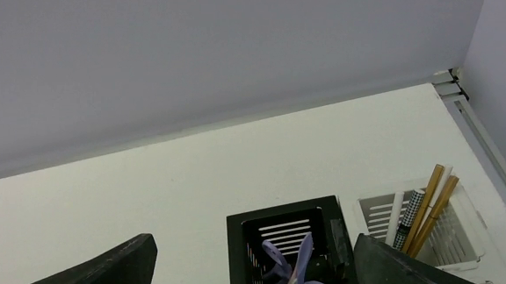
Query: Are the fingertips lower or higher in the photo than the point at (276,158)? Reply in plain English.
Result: The fingertips are lower in the photo.
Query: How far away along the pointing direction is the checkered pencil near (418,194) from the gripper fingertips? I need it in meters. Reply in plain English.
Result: Along the gripper's pointing direction, the checkered pencil near (418,194) lies ahead of the fingertips by 0.116m.
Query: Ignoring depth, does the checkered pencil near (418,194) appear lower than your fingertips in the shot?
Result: No.
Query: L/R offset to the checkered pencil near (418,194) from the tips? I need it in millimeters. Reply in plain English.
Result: To line the gripper up with the checkered pencil near (418,194), it needs to move 144mm right.
